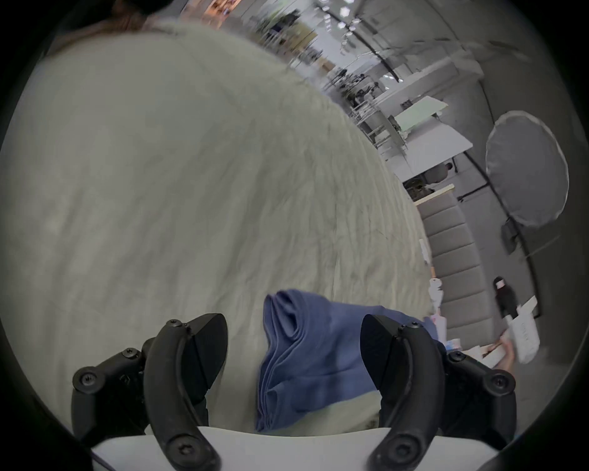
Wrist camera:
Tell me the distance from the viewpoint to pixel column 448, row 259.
86.6 cm

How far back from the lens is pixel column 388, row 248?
36.9 cm

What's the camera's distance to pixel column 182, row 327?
6.2 cm

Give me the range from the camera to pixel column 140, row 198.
8.8 cm

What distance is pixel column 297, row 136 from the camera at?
26.0 cm

